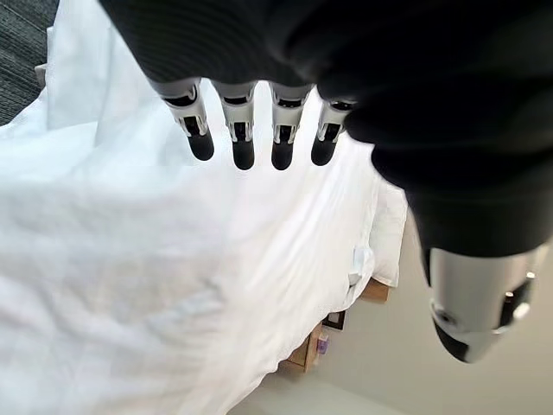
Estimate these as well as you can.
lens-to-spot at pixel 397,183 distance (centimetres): 7.5
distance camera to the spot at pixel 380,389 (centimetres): 173.2
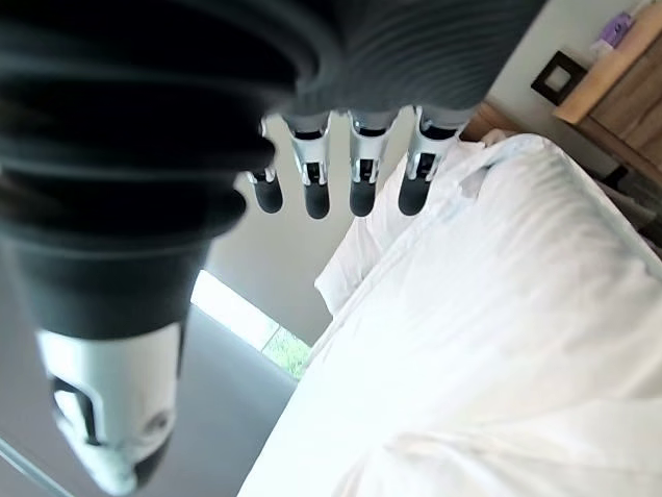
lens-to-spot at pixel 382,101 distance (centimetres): 8.5
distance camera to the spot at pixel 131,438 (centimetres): 6.4
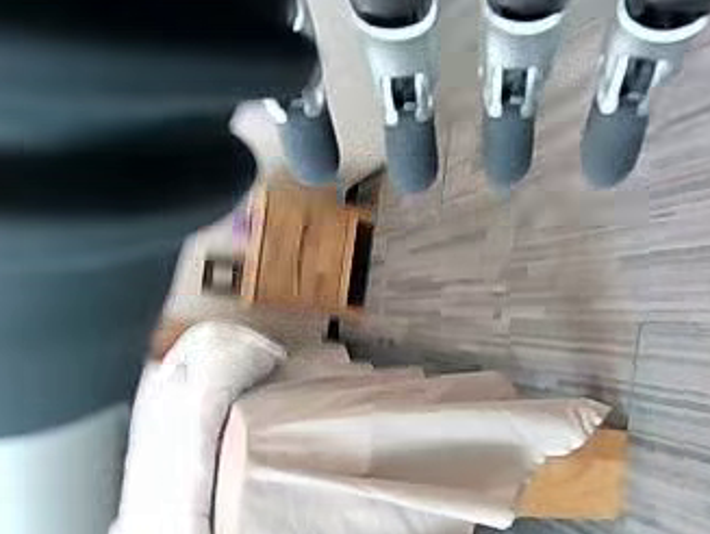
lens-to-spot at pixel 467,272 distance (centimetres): 160.7
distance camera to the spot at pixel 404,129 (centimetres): 16.6
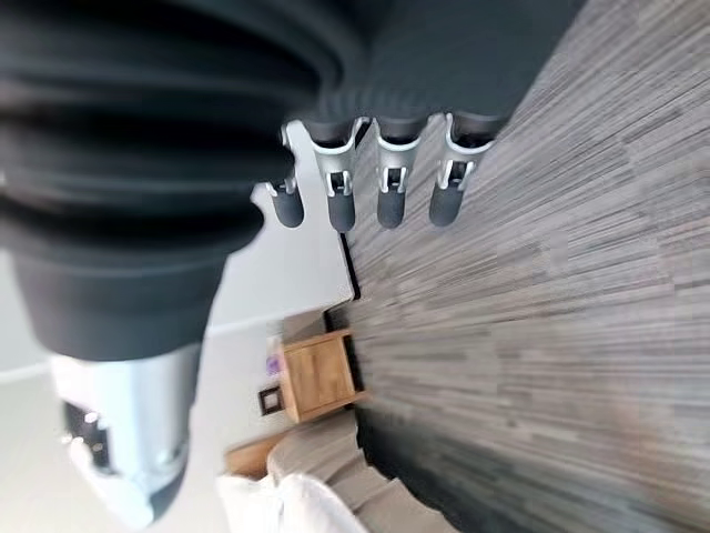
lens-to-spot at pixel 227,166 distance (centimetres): 6.0
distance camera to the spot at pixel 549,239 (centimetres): 76.2
